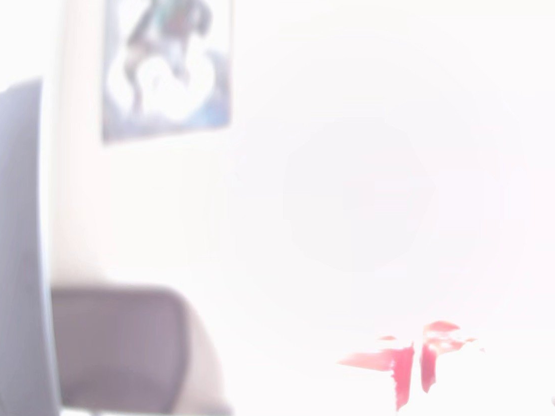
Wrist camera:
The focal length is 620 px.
What's the as-the-crow-flies distance from the spot at column 374, row 242 to the spot at column 326, row 193? I need it in millimetres. Answer: Approximately 104 mm
What's the depth of the spot at column 161, row 105 in this frame? I need it in millimetres. Answer: Approximately 997 mm
Compute the norm of the vector from the spot at column 286, row 113 to the spot at column 134, row 40. I need it in millimetres. Answer: Approximately 306 mm
Guess how far the spot at column 475, row 141 is from the lens. I need it in millimetres. Answer: Approximately 923 mm
